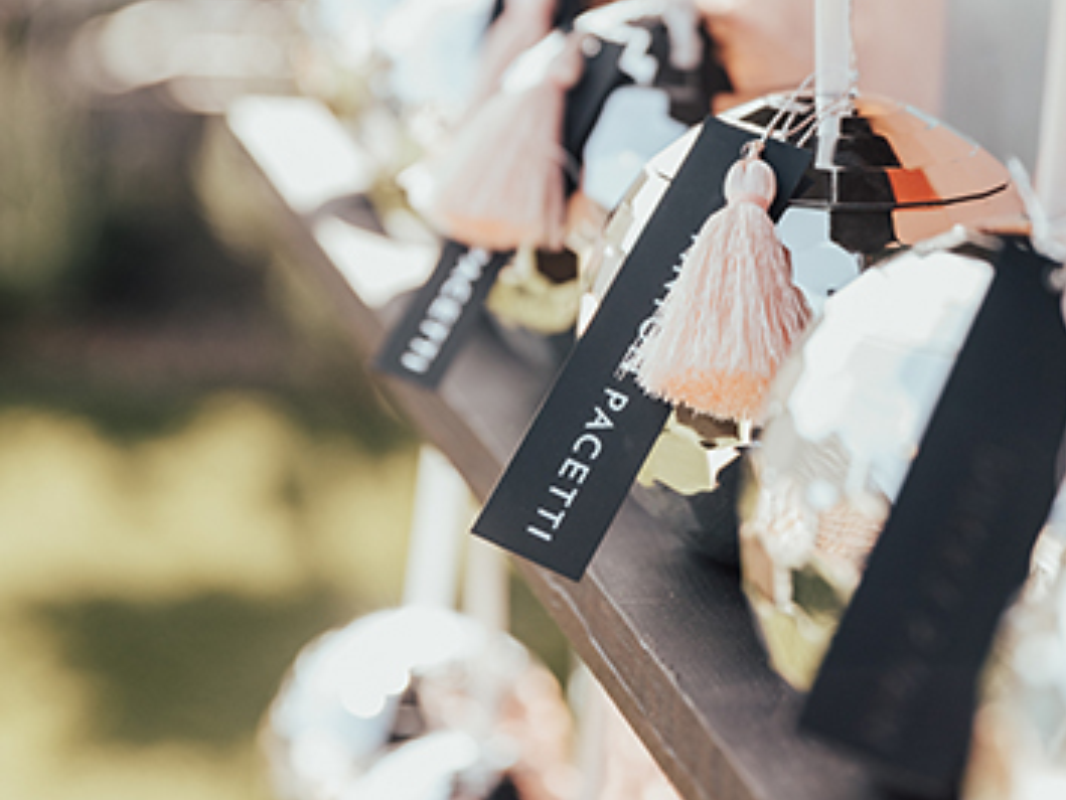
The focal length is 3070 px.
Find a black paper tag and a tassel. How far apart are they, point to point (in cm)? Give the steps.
Black paper tag: pixel (952, 541), depth ≈ 52.8 cm
Tassel: pixel (726, 309), depth ≈ 60.9 cm
Gap in the image plane ≈ 5.1 cm
Depth gap = 60.9 - 52.8 = 8.1 cm
Total distance = √(gap in the image plane² + depth gap²) = √(5.1² + 8.1²) = 9.6 cm
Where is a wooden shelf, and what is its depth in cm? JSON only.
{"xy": [741, 726], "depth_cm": 58.4}
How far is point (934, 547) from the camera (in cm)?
52.8
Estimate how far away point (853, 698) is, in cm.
52.0
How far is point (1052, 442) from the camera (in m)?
0.530
